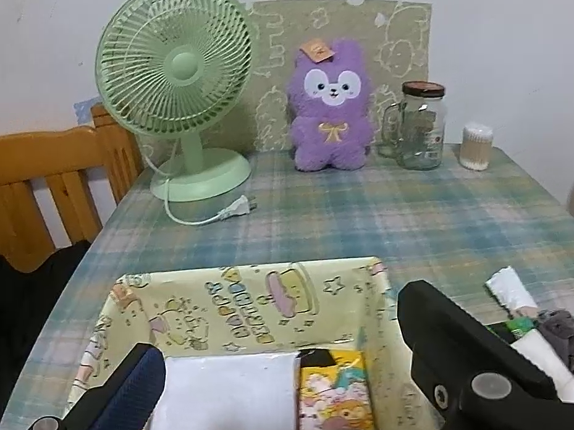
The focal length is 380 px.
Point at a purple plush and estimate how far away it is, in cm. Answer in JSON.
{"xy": [332, 110], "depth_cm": 57.8}
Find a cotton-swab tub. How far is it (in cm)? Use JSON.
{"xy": [477, 147], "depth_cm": 60.7}
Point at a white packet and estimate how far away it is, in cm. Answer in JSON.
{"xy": [223, 394], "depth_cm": 27.6}
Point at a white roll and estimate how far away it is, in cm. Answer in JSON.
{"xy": [511, 289], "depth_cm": 35.3}
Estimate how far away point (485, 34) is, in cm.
60.4
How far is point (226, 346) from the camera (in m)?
0.291
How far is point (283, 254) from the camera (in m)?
0.443
